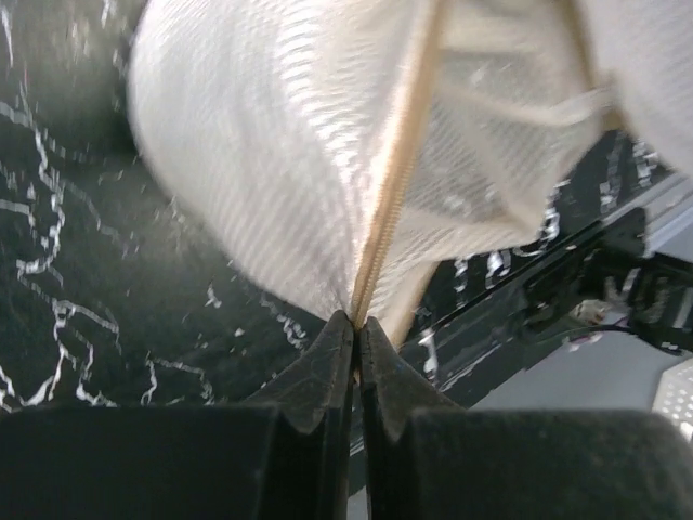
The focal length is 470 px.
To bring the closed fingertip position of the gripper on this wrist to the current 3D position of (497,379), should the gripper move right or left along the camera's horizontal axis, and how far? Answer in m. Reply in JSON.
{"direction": "right", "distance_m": 0.165}

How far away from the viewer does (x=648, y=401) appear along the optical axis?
0.719 m

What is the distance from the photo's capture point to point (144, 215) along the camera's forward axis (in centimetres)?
29.4

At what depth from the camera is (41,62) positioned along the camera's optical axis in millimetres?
248

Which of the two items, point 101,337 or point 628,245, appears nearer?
point 101,337

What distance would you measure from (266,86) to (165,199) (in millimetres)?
180

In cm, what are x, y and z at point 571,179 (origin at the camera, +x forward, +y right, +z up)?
(46.8, 23.0, 8.2)

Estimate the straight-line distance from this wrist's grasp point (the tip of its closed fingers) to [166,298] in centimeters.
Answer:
20.8

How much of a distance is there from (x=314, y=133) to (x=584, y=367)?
0.587 meters

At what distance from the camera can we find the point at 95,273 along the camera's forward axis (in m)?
0.291

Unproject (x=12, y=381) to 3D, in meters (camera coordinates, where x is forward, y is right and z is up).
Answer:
(0.288, -0.203, -0.074)

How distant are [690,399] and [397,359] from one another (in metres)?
0.780

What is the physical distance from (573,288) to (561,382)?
14.3 centimetres

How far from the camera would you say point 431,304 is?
432 millimetres

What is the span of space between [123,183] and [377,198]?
0.211m

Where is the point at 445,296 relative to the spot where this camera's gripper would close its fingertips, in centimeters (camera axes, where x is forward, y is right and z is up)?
(28.7, 9.0, -1.5)

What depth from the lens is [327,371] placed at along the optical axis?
3.74 inches

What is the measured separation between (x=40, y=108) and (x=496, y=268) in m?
0.382

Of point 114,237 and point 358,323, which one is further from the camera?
point 114,237

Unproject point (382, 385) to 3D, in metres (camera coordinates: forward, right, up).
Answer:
(0.086, 0.007, -0.023)

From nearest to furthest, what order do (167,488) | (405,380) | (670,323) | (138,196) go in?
1. (167,488)
2. (405,380)
3. (138,196)
4. (670,323)

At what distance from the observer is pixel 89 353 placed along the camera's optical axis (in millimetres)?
304

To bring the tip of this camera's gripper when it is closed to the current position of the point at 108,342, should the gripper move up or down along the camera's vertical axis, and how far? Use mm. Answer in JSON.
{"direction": "down", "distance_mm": 35}

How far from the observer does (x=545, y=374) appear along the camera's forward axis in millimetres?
558

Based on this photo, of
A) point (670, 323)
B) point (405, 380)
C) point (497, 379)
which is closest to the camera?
point (405, 380)

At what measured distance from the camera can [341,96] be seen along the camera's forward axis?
0.443 feet

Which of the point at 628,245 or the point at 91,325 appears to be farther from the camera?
the point at 628,245
